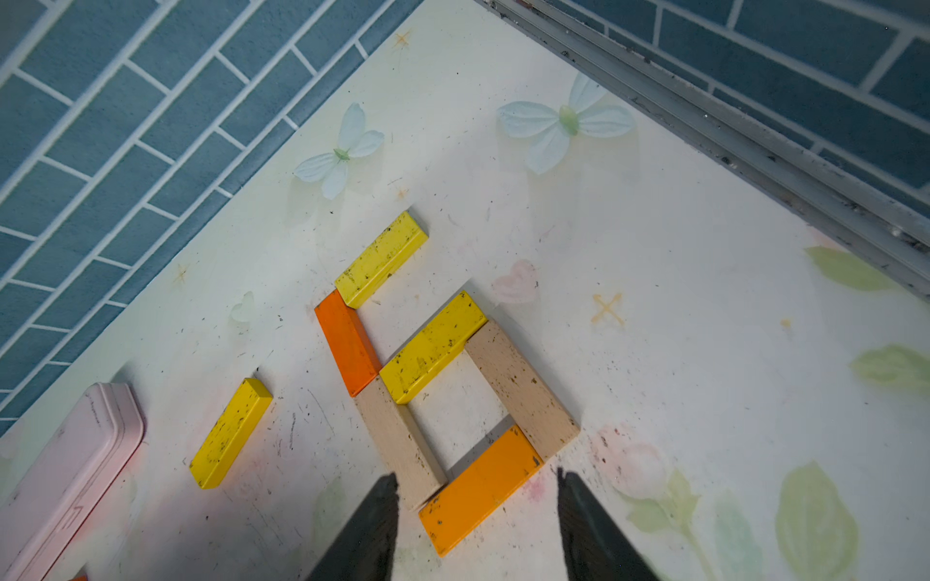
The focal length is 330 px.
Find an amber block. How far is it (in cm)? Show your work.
Location: (480, 496)
Endpoints: (428, 535), (529, 444)
Size in pixels = sqrt((529 - 428)^2 + (535 - 444)^2) = 136 px
Real size: about 8.8 cm
Distance = focal length * real size / size in pixels = 330 * 8.8 / 136 = 21.4 cm
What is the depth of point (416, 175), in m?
0.321
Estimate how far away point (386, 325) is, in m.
0.286
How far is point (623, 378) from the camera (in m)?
0.211
